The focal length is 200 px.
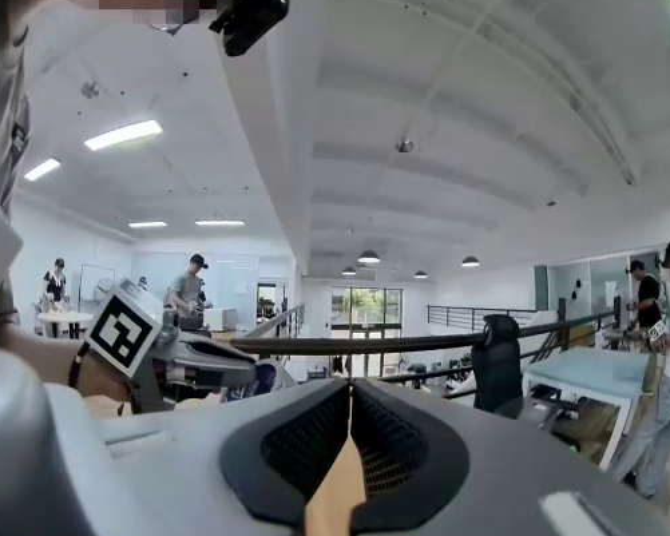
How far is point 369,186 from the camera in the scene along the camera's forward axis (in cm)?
439.1

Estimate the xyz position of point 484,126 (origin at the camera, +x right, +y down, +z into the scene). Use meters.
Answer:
(2.104, -2.132, 2.173)

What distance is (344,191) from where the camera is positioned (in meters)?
4.680

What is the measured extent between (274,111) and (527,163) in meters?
4.384

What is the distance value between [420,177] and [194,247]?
6.369m

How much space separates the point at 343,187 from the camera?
4511mm

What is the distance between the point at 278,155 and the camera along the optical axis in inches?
52.68

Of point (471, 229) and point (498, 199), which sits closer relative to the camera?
point (498, 199)

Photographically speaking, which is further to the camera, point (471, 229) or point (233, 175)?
point (471, 229)

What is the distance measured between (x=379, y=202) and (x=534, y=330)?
14.386 ft

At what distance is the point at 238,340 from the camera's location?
37.80 inches

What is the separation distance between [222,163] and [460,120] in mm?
4318

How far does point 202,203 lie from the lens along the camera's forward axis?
520.4 cm

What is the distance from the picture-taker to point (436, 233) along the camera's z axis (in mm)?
6292

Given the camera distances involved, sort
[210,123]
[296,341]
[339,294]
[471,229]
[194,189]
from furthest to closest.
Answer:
[339,294]
[471,229]
[194,189]
[210,123]
[296,341]

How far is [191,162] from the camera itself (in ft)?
11.640

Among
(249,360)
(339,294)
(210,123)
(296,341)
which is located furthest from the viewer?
(339,294)

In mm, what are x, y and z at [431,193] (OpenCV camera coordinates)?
(2231, -1807, 4332)

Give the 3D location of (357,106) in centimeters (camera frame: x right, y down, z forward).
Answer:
(26.6, -224.4, 240.1)

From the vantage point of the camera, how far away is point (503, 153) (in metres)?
2.610

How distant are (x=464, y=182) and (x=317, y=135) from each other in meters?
3.168

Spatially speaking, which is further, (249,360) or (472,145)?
(472,145)

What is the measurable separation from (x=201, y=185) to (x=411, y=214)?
5432 millimetres
